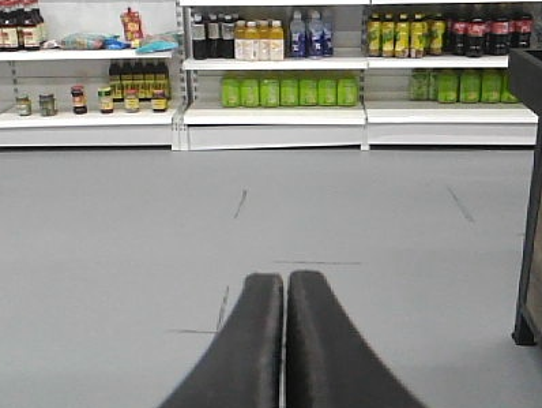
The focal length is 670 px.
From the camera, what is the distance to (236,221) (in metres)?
2.421

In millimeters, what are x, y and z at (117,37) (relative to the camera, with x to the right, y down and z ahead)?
(-767, -831, 3330)

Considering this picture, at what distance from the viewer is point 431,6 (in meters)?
3.136

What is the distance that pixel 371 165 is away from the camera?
293.2 centimetres

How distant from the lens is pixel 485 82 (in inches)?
126.39

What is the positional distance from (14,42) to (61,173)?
2.367 ft

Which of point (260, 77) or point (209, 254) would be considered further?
point (260, 77)

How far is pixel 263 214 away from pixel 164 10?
1.411 meters

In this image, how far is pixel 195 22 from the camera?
122.54 inches

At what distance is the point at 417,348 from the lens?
1.698 m

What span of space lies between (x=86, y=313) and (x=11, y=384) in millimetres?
311

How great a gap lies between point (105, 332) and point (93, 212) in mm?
819

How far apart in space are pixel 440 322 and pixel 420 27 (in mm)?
1670

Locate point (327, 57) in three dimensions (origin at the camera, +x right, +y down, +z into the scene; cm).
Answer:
(26.6, -69.1, 314.6)

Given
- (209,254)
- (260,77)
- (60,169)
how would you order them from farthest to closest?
(260,77) > (60,169) > (209,254)

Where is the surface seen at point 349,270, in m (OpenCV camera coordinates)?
(0.237, 0.203, 2.069)

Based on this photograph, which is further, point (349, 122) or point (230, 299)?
point (349, 122)

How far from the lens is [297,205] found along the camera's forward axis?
8.329ft

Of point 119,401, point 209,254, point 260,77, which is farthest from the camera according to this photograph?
point 260,77

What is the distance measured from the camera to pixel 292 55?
10.272ft

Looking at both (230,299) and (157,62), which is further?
(157,62)

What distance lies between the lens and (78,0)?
3.297m

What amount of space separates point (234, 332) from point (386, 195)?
2.566 m
